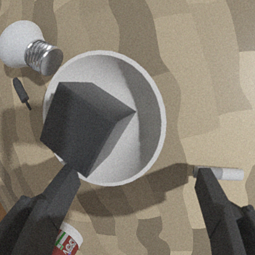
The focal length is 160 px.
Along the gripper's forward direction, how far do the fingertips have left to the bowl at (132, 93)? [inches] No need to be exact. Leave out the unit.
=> 1
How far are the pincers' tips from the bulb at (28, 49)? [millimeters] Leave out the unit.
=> 134
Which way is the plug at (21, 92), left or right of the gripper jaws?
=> left
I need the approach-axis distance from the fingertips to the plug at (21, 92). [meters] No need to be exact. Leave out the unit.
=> 0.04
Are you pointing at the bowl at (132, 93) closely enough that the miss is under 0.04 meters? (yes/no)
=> No
